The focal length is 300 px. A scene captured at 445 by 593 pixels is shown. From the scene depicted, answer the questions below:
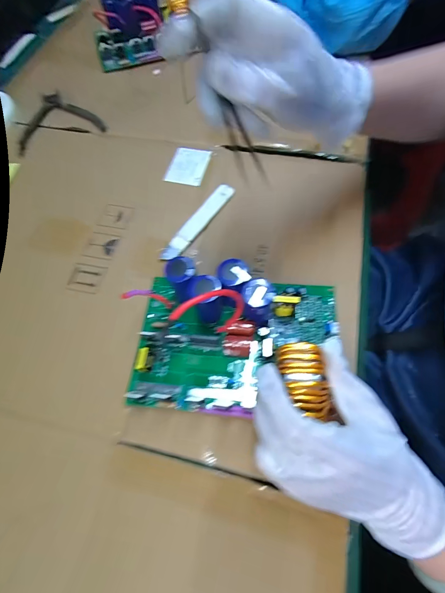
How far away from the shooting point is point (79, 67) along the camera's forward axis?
1.684 ft

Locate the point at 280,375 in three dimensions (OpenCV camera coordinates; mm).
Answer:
(43, 59, 218)

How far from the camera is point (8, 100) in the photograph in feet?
1.576

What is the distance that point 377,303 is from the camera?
1.330 feet

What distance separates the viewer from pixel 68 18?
0.612m

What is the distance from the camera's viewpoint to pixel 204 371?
28.6 centimetres

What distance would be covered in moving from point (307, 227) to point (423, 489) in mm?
278

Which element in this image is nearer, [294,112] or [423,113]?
[294,112]

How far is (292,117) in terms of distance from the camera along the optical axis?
0.711ft

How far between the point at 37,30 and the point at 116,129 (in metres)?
0.398

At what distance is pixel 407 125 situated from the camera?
11.86 inches

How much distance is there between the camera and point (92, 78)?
50.1 cm

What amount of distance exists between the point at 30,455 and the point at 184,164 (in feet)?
1.321

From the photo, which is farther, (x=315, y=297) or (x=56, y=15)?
(x=56, y=15)

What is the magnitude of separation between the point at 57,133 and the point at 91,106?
2.72 inches

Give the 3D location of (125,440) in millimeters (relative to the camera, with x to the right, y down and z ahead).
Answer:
(-88, 131, 269)

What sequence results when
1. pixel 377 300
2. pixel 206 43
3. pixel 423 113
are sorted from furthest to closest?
1. pixel 377 300
2. pixel 423 113
3. pixel 206 43

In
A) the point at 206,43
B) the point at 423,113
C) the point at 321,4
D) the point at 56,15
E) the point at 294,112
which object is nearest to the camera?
the point at 206,43

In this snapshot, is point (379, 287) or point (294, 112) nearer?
point (294, 112)

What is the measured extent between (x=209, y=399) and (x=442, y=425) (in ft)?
0.834

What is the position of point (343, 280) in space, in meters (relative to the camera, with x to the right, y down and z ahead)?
(0.147, -0.020, 0.360)

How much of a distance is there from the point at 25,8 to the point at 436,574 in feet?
3.469

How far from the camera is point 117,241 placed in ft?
1.187
